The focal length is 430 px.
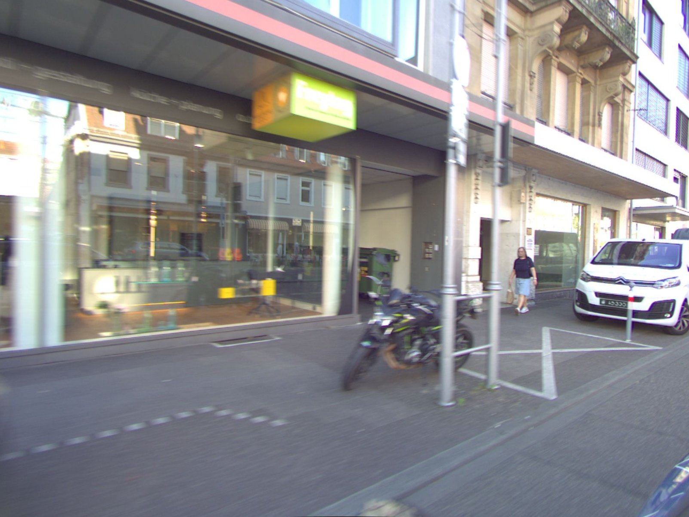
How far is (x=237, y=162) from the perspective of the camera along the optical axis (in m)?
9.12

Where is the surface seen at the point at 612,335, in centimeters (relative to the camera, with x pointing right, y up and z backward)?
(481, -134, -769)

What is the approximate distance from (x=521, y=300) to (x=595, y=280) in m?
1.67

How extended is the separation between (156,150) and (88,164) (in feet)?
9.42

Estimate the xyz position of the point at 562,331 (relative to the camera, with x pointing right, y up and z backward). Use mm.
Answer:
(4024, -1289, -7897)

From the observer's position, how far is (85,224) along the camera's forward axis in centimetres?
963

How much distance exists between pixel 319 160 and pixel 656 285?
676cm

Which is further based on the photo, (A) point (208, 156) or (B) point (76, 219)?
(B) point (76, 219)

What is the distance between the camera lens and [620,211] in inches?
661

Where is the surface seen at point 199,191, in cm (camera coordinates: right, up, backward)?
(-398, 176, -1169)

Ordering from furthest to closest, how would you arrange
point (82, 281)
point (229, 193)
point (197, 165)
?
point (229, 193), point (197, 165), point (82, 281)

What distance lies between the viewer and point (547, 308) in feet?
35.6

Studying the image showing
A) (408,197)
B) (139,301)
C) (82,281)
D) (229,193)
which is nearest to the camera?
(82,281)

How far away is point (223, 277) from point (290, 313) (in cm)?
203

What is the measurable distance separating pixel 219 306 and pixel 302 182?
447 cm

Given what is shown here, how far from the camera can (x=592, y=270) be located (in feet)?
29.6

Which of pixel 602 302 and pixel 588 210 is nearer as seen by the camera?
pixel 602 302

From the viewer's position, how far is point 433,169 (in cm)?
918

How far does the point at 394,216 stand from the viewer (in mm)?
11041

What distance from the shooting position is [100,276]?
7641 mm

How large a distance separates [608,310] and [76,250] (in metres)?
11.6

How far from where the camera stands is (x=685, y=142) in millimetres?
22861

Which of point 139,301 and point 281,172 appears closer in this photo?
point 139,301
